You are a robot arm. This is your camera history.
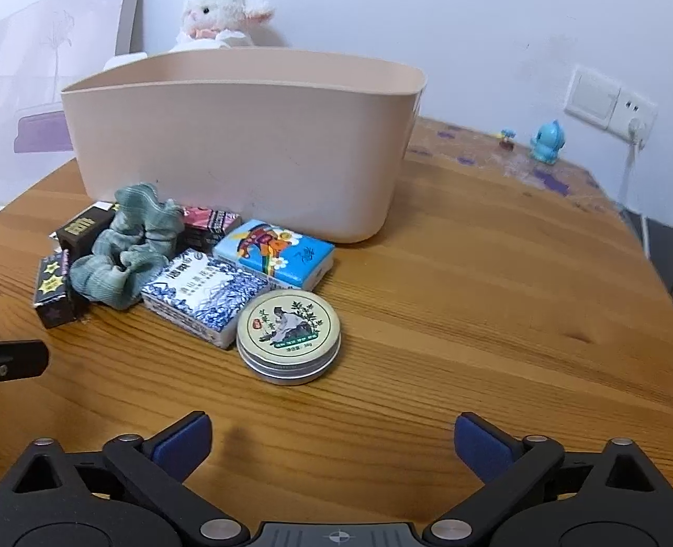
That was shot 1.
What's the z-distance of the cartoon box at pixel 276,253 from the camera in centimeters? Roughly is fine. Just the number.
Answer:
24
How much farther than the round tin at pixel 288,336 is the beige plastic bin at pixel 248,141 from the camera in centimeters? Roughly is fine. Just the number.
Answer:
4
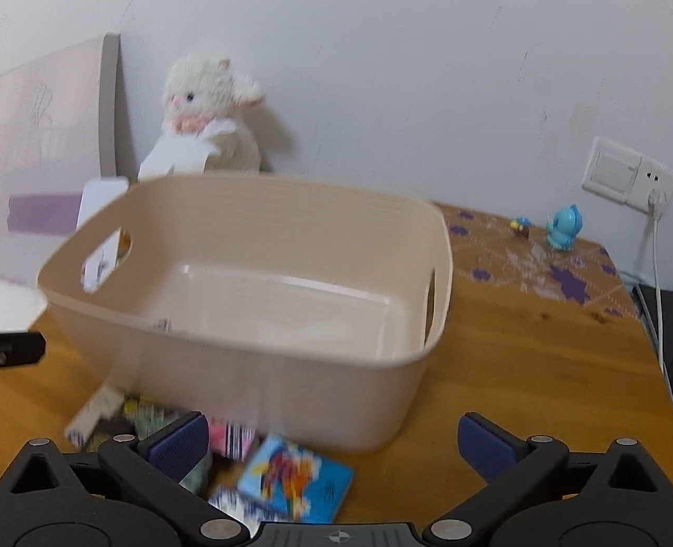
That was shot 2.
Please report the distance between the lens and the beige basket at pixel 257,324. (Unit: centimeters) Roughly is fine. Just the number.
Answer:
37
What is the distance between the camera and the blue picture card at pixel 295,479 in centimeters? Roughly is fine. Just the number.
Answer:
23
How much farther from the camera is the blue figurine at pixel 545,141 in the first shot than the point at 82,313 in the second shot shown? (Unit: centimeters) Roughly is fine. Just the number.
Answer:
32
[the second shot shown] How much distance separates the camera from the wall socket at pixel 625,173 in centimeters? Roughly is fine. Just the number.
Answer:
48
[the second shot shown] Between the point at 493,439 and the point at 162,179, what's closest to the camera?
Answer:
point at 493,439
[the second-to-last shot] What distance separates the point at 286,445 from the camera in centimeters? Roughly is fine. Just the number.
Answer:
17
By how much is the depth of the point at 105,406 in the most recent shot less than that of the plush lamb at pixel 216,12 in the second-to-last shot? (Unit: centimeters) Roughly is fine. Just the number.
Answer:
22
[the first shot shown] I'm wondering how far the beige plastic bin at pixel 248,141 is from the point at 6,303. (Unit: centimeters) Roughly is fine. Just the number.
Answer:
22
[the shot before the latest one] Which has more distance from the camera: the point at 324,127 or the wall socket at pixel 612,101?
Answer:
wall socket at pixel 612,101
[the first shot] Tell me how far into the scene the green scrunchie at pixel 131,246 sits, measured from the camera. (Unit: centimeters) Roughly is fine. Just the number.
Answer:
24
